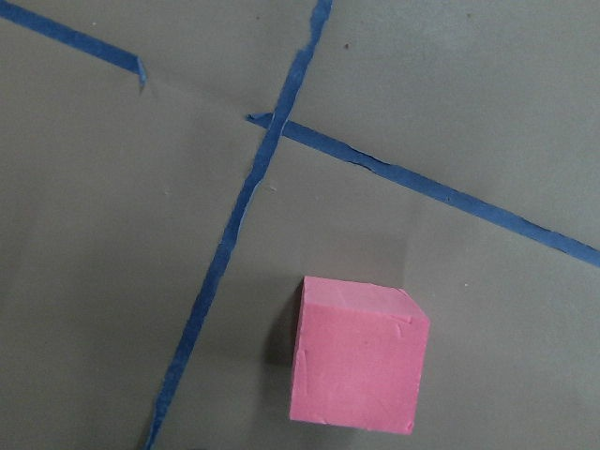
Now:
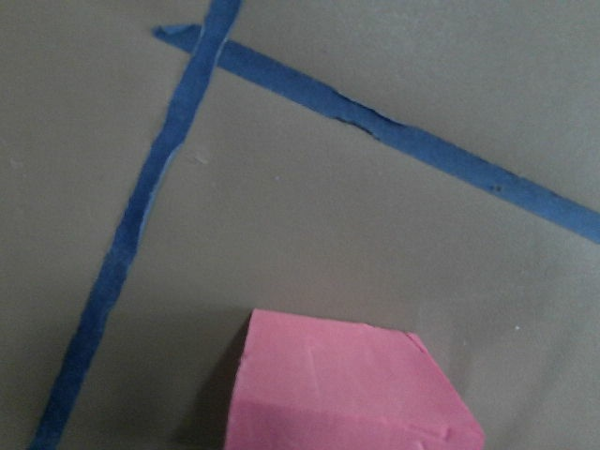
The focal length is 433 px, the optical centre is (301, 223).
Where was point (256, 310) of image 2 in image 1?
[306, 276]
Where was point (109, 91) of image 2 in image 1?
[221, 151]
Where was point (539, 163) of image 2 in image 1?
[472, 183]
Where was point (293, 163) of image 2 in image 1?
[326, 188]
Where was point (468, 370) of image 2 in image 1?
[437, 312]
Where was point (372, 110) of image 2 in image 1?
[371, 156]
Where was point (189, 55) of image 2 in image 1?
[266, 130]
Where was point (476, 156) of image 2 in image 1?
[433, 180]
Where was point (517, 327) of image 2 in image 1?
[466, 284]
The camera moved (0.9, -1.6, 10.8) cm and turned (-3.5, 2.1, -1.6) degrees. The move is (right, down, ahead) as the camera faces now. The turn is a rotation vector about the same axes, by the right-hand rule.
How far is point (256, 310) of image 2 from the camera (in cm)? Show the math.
Same point in image 1: (306, 276)
Lens distortion: small
With the camera's turn undone = (306, 276) rotated by (3.5, -2.1, 1.6) degrees = (289, 249)
Shift in y = 249 - 310 = -61 px
Pixels from centre = 249 - 223 = 26 px
Depth = (focal length * move down - pixels from centre * move ahead) / shift = (433 * (-1.6) - 26 * 10.8) / (-61) = (-692.8 - 280.8) / (-61) = -973.6 / (-61) = 16.0 cm
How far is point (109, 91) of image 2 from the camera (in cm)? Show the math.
Same point in image 1: (221, 151)
Lens distortion: small
With the camera's turn undone = (221, 151) rotated by (3.5, -2.1, 1.6) degrees = (206, 120)
Shift in x = 206 - 109 = 97 px
Pixels from centre = 206 - 301 = -95 px
Depth = (focal length * move right - pixels from centre * move ahead) / shift = (433 * 0.9 - (-95) * 10.8) / 97 = (389.7 - (-1026)) / 97 = 1415.7 / 97 = 14.6 cm
